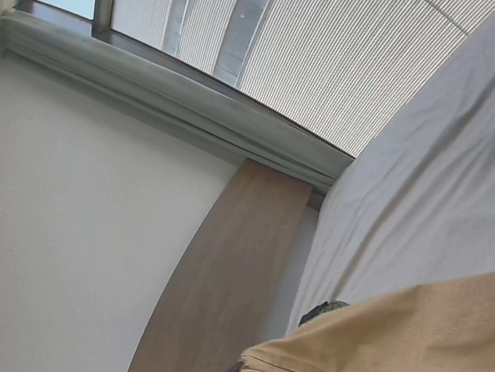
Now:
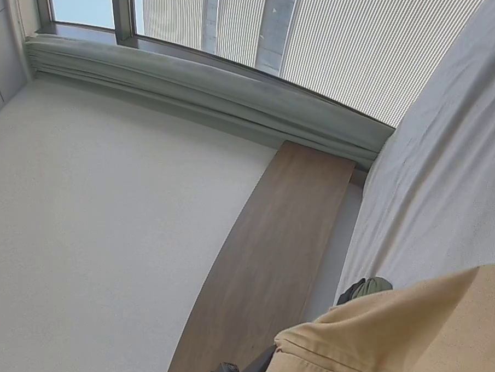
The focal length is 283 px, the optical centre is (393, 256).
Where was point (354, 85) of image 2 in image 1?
[319, 113]
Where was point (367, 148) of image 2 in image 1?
[325, 174]
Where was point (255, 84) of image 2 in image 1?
[225, 100]
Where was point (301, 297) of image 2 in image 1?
[256, 315]
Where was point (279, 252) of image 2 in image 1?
[236, 270]
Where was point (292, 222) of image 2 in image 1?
[249, 241]
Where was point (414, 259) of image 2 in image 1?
[377, 288]
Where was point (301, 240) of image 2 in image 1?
[258, 259]
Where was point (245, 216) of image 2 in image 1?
[203, 231]
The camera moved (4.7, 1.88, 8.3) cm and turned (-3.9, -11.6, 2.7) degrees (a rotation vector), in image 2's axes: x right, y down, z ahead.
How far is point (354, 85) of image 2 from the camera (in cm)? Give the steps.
In image 1: (319, 113)
Lens distortion: too large to triangulate
Depth: about 118.5 cm
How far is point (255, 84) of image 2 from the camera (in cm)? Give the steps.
In image 1: (225, 100)
Lens distortion: too large to triangulate
Depth: about 108.1 cm
